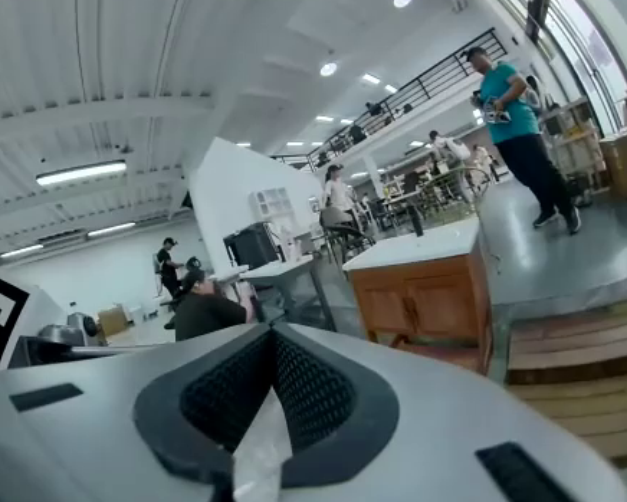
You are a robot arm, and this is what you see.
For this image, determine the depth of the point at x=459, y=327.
~0.82 m
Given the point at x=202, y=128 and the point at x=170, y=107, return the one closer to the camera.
the point at x=170, y=107
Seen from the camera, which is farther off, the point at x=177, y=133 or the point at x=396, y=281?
the point at x=177, y=133
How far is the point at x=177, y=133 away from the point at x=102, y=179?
~1.72 m
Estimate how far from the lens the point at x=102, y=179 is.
~2.45 m
